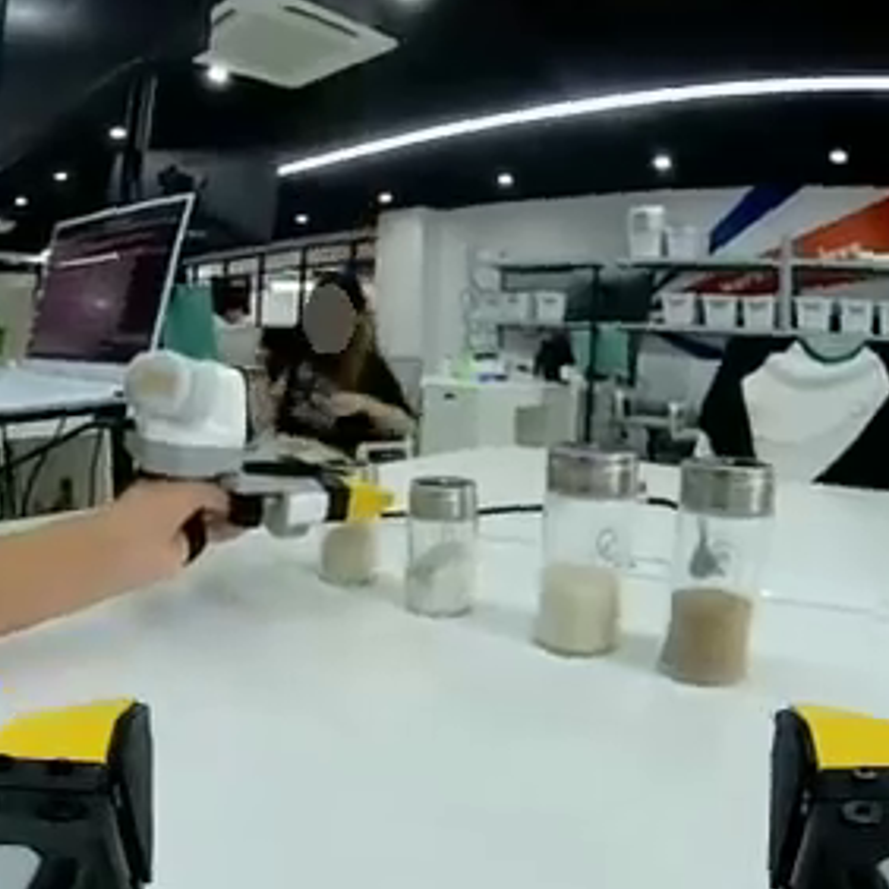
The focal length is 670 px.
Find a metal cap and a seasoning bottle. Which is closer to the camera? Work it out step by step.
Metal cap: at (717, 487), depth ~ 33.0 cm
Seasoning bottle: at (591, 487), depth ~ 36.6 cm
Compare the depths: 33.0 < 36.6
Answer: metal cap
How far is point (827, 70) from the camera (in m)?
3.247
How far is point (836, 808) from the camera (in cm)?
6.9
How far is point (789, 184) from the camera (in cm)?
466.9
